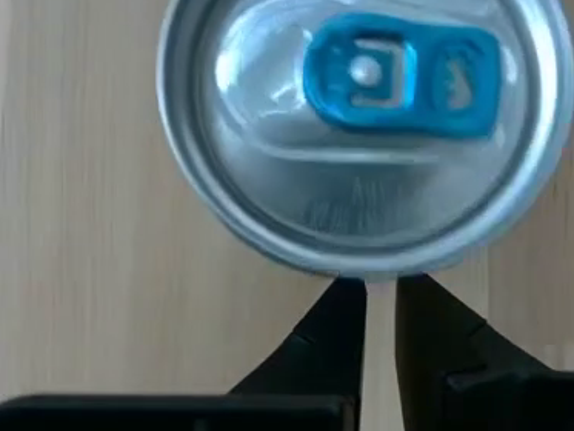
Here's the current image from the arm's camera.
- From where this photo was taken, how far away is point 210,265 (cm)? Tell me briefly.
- Looks like 19.8 cm.
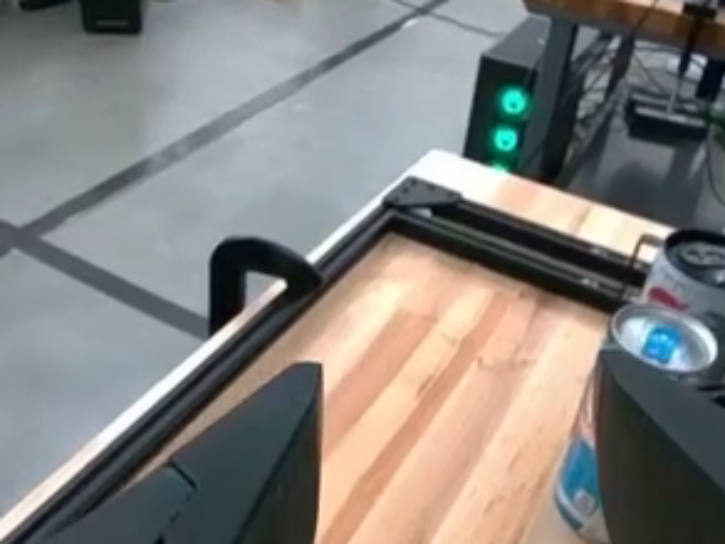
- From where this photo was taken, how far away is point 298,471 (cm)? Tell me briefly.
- Looks like 8.6 cm.
